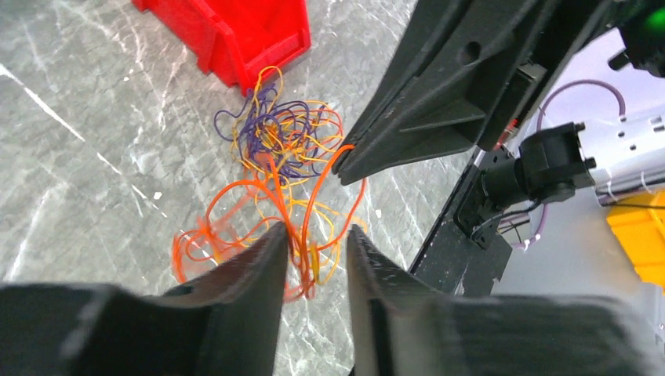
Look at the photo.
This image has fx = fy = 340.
fingertip plane to the red bin at pixel (245, 35) (centimetres): 31.8
lateral correction for the red bin at pixel (245, 35): left
